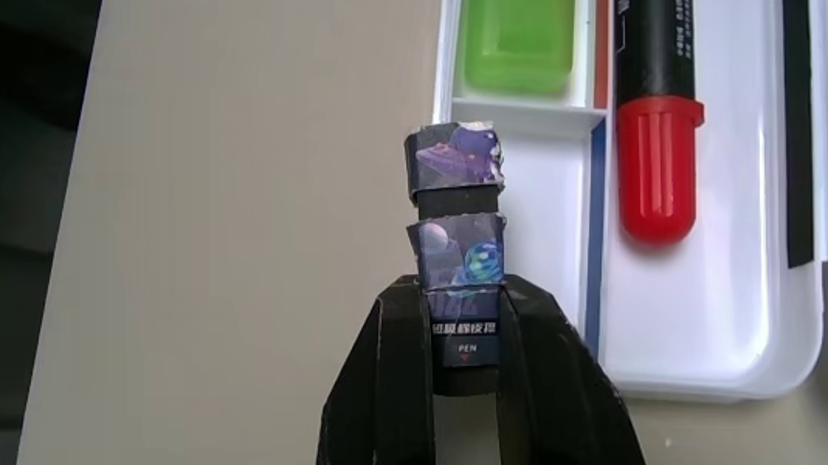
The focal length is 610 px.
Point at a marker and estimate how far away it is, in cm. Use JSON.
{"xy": [659, 113], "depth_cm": 13.7}
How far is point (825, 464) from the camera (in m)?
0.139
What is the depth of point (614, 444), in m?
0.080
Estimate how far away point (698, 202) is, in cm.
14.3
